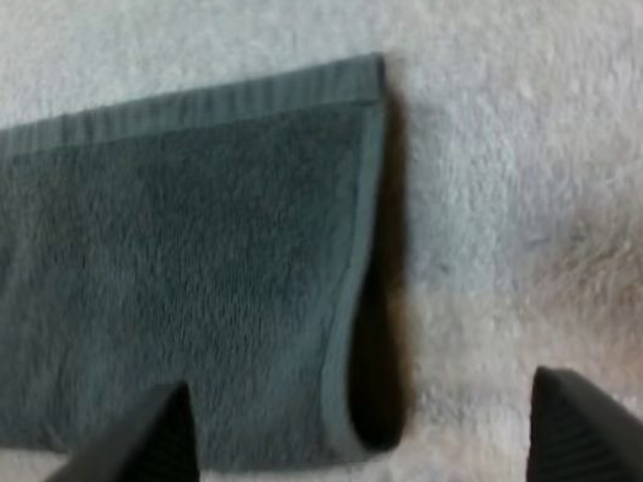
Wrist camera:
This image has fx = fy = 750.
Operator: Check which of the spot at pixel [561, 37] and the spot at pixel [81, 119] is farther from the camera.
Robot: That's the spot at pixel [81, 119].
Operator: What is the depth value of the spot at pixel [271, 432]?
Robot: Somewhere near 26.2cm.
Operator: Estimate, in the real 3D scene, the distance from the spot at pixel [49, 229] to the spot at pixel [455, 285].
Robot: approx 18.9cm
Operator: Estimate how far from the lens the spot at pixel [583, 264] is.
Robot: The depth is 21.3cm.
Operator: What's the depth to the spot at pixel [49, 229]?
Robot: It's roughly 33.0cm from the lens.
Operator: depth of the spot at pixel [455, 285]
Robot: Estimated at 23.3cm.
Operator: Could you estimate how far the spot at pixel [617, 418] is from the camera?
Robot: Close to 9.5cm.
